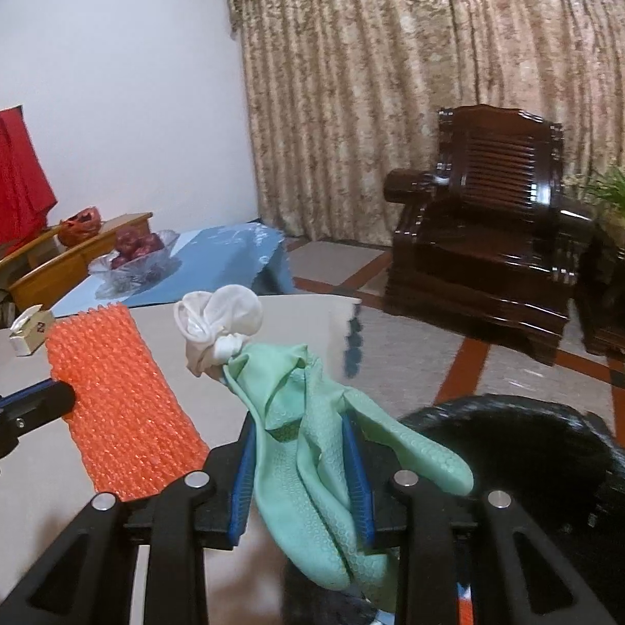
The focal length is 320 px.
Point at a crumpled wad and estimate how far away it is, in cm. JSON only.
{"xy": [217, 322], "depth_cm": 13.1}
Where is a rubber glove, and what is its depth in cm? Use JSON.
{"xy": [326, 450], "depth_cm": 9.8}
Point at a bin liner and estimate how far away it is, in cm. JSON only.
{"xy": [557, 450], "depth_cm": 22.5}
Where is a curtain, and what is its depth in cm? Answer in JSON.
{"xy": [403, 91], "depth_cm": 141.2}
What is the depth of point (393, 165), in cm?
176.4
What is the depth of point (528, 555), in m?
0.044
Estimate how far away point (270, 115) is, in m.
2.007
